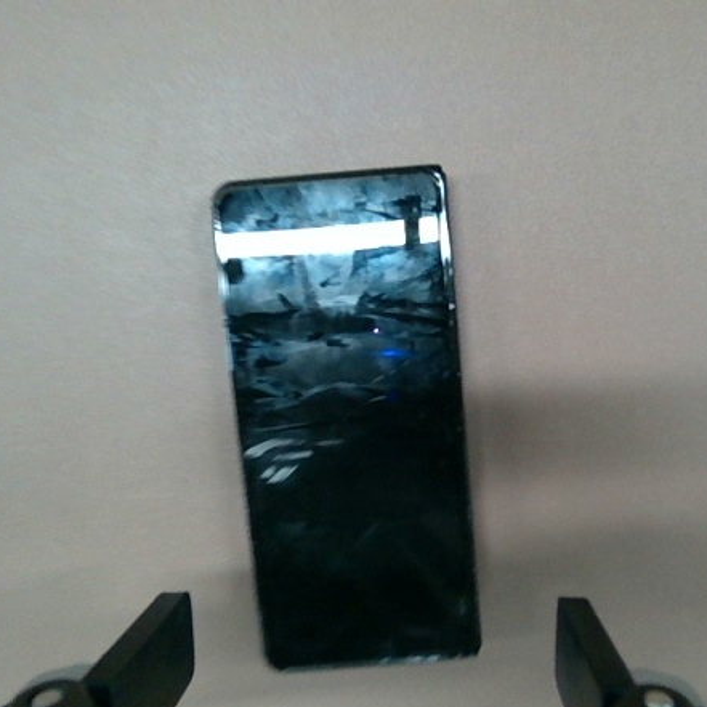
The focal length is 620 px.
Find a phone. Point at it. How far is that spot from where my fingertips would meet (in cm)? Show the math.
Where the fingertips would meet: pixel (380, 613), depth: about 16.4 cm
Phone: pixel (337, 260), depth: about 18.5 cm
Forward = object depth - fingertip depth = 18.5 - 16.4 = 2.1 cm
Right of the fingertips: about -1.4 cm
Down from the fingertips: about -9.8 cm
Distance = sqrt(forward^2 + right^2 + down^2) = sqrt(2.1^2 + (-1.4)^2 + (-9.8)^2) = 10.1 cm
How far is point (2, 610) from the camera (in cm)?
20.8
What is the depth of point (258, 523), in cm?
19.4
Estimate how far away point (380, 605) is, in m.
0.20
